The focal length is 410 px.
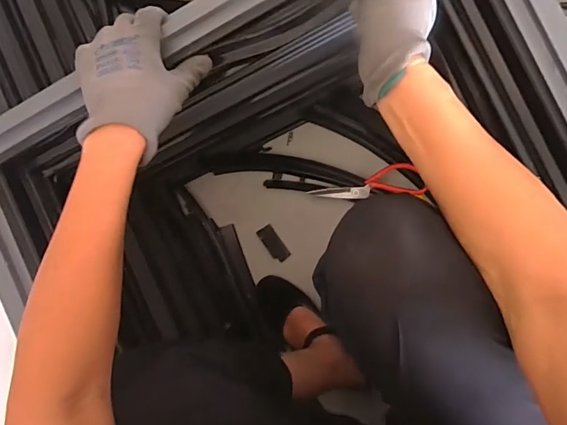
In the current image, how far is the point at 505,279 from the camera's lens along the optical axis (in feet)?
1.008

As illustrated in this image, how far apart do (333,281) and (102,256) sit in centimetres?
19.3

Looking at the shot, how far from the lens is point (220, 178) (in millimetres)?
789

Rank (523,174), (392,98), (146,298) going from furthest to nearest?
(146,298)
(392,98)
(523,174)

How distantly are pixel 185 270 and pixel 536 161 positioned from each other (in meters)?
0.585

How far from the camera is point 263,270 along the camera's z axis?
0.790m

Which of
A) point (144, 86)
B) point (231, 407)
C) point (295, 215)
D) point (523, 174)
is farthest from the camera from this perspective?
point (295, 215)

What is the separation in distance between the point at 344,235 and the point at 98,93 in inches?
10.24

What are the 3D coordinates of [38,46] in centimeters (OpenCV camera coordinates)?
(-39.5, -26.7, 66.6)

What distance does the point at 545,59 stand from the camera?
13.98 inches

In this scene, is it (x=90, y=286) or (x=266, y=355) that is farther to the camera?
(x=266, y=355)

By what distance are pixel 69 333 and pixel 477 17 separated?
46.4 cm

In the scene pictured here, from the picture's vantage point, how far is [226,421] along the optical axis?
0.404 metres

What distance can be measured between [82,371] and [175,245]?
48.2 cm

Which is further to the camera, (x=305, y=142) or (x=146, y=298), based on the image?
(x=305, y=142)

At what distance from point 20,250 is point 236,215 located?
1.277ft

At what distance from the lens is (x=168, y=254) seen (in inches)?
30.61

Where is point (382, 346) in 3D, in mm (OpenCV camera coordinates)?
(77, 104, 319)

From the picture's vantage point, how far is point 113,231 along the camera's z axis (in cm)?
35.5

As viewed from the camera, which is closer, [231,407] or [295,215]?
[231,407]

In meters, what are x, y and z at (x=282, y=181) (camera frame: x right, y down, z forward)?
(-0.001, -0.058, 0.768)

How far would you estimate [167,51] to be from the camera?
40.6 centimetres

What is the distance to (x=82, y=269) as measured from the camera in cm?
33.0
